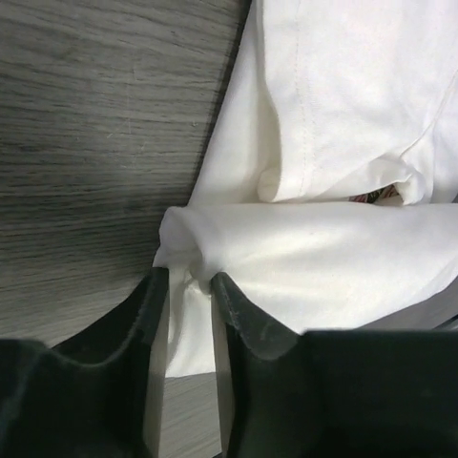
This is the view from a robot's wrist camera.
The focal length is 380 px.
- quick check: the white cloth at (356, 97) left or right of the tool tip
- Right
